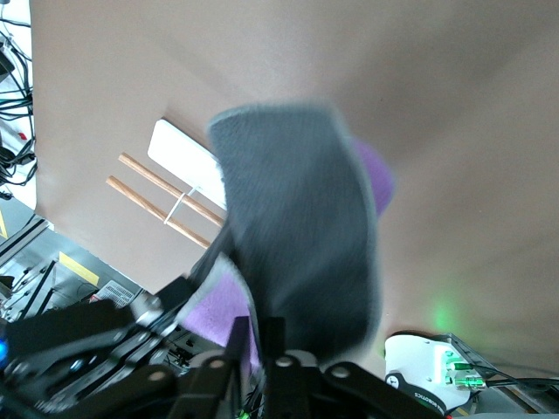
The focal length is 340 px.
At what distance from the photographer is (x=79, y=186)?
0.86 metres

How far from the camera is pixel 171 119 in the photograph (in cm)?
59.3

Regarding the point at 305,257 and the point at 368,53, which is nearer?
the point at 305,257

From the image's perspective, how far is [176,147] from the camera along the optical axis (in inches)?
24.73

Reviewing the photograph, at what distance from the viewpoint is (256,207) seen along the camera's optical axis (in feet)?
0.52

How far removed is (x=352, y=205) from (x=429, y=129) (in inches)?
13.12

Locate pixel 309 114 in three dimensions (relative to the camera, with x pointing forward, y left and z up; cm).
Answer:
(16.6, -1.4, 4.7)

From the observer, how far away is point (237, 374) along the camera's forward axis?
11.9cm

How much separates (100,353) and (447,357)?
727 millimetres

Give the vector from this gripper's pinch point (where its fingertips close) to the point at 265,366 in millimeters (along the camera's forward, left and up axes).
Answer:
(-36, -5, 1)

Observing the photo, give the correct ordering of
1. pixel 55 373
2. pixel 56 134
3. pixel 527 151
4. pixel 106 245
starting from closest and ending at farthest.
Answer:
1. pixel 55 373
2. pixel 527 151
3. pixel 56 134
4. pixel 106 245

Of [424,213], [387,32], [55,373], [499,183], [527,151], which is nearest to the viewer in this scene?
[55,373]

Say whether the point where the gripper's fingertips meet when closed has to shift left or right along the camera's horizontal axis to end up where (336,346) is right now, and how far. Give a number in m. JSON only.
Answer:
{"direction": "right", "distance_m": 0.035}

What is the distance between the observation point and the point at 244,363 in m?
0.13

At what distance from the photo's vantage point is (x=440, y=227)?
1.732 feet

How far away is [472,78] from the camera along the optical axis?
37.8cm

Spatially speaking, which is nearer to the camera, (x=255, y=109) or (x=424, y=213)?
(x=255, y=109)

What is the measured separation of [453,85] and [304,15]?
7.67 inches

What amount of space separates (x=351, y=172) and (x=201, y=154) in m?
0.50

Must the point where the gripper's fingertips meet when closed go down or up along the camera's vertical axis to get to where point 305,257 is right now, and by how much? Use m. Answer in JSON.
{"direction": "up", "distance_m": 0.039}

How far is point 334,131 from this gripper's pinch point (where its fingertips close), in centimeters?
10.5

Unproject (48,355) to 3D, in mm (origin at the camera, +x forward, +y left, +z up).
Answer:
(231, 161, -100)

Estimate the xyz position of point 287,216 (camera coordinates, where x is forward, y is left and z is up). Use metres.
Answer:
(0.157, -0.003, -0.002)

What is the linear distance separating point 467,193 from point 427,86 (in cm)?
16.7

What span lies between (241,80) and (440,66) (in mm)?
264

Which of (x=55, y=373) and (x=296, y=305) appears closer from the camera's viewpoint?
(x=296, y=305)

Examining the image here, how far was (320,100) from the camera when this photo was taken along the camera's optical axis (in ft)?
1.52
